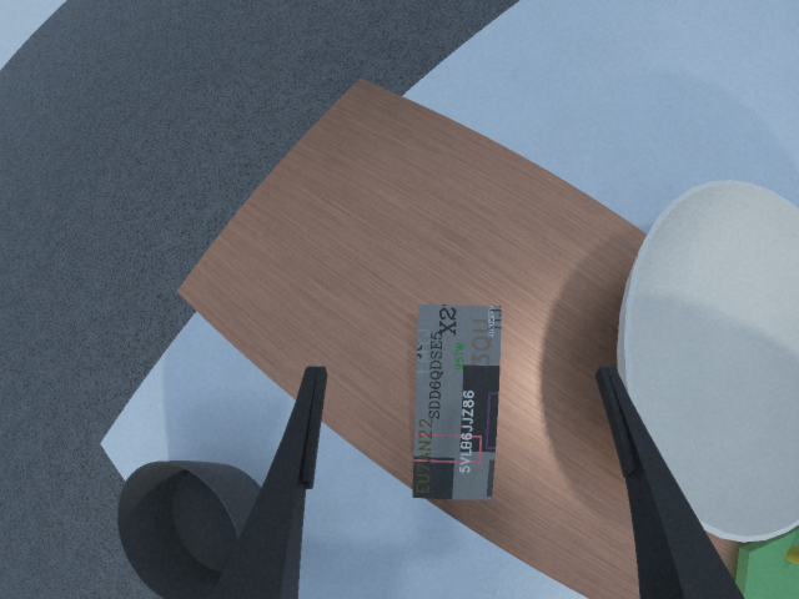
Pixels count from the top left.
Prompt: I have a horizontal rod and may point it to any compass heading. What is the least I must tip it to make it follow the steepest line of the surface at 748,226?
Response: about 64 deg

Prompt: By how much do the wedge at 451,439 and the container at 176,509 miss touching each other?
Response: about 8.7 centimetres

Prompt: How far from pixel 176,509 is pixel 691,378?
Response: about 34.8 centimetres

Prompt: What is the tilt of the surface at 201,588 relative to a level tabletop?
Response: about 85 deg

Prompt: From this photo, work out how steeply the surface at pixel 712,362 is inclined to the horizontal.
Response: about 0 deg

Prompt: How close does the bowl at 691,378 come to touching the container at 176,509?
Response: about 19.2 centimetres

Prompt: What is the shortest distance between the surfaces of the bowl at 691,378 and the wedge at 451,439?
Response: about 6.4 centimetres

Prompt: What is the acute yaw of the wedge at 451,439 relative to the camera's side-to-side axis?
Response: about 87 deg

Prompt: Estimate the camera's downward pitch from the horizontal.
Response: about 73 deg

